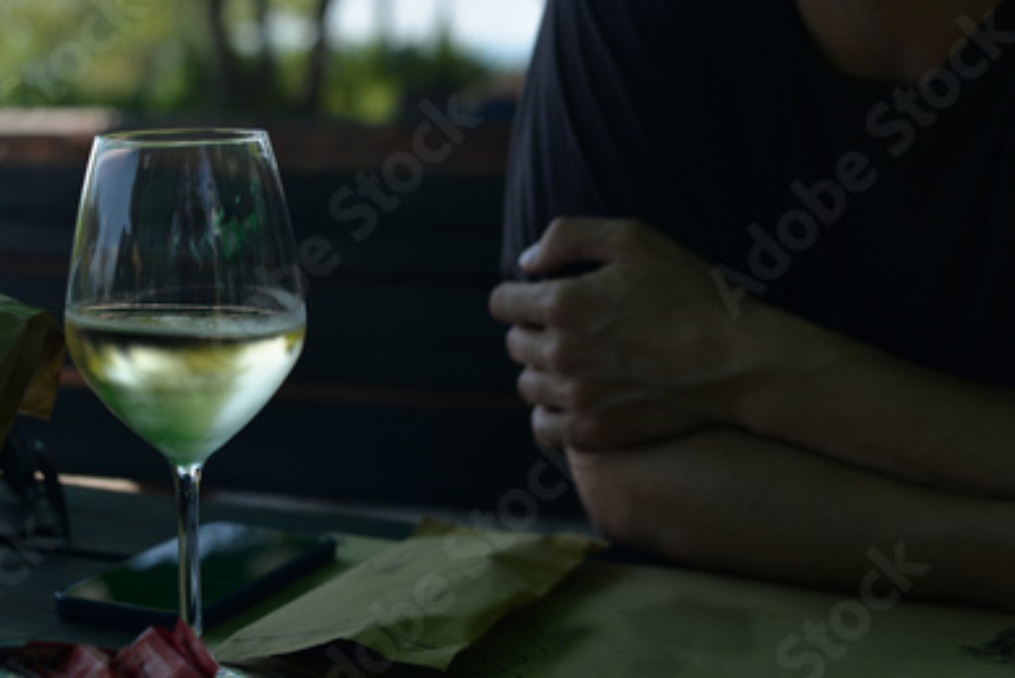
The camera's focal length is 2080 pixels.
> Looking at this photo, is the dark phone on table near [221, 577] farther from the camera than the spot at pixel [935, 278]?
nope
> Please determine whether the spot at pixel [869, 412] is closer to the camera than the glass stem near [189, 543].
nope
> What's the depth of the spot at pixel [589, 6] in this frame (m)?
1.179 m
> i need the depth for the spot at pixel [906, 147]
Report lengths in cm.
111.5 cm
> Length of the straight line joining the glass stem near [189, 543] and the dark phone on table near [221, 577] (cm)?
10.1 cm
